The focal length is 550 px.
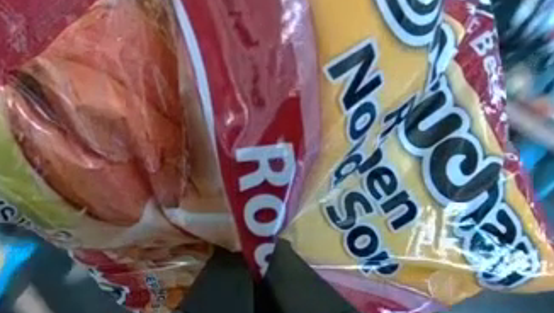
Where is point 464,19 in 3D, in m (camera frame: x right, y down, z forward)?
(0.041, -0.030, 0.131)

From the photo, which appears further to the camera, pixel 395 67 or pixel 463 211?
pixel 463 211

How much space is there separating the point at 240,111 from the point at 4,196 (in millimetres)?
43

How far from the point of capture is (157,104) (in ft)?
0.308

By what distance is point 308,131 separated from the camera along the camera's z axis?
0.098m

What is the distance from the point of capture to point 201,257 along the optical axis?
4.13 inches

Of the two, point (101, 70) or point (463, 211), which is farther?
point (463, 211)

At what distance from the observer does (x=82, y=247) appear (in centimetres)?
10.1

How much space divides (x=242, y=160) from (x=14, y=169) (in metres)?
0.039

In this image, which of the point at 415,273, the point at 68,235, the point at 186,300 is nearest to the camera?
the point at 186,300

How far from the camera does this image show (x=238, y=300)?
0.077 metres

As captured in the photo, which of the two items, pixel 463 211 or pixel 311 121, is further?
pixel 463 211

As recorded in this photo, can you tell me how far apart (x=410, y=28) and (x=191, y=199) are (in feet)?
0.163

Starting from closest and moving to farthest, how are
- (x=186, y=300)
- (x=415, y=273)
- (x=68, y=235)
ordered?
(x=186, y=300) → (x=68, y=235) → (x=415, y=273)

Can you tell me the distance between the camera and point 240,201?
0.311 feet

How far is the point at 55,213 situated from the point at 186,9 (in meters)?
0.042

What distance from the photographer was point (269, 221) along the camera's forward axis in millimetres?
97

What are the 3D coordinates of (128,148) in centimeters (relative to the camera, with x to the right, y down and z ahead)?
(-2.6, -0.1, 9.3)

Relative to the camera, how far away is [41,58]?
8.8 centimetres

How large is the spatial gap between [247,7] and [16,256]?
434mm

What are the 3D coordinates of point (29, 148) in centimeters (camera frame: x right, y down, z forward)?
(-4.1, -0.1, 8.7)

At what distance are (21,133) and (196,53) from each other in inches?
1.26

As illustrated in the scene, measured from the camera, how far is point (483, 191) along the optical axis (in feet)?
0.441
